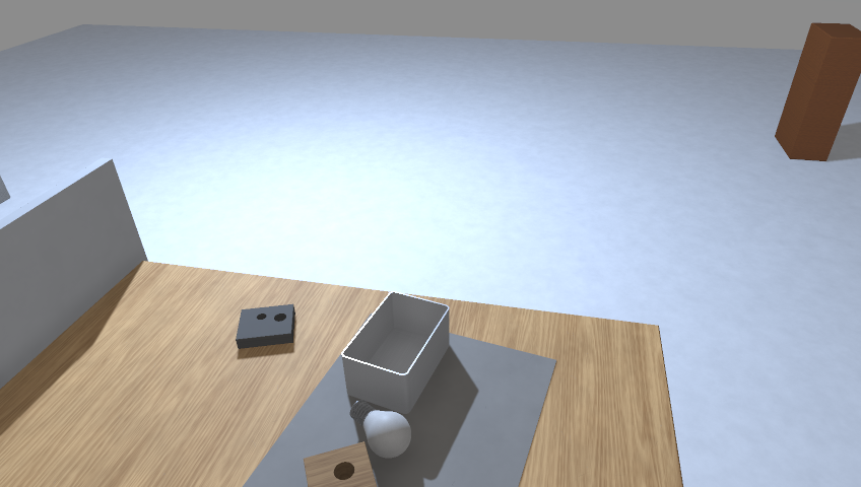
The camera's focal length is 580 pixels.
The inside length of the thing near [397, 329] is 13.9 cm.
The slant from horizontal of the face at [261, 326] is 0 degrees.
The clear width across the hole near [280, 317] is 1.8 cm.
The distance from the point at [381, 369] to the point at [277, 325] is 22.5 cm.
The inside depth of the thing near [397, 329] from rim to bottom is 6.7 cm.
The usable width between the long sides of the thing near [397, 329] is 8.9 cm.
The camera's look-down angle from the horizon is 33 degrees.
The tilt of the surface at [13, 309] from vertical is 0 degrees.
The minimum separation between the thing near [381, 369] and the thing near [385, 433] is 2.2 cm.
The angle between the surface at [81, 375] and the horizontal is 0 degrees.
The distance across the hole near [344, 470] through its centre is 2.2 cm.
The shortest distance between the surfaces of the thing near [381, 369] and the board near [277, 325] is 12.2 cm.
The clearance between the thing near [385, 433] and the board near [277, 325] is 18.4 cm.
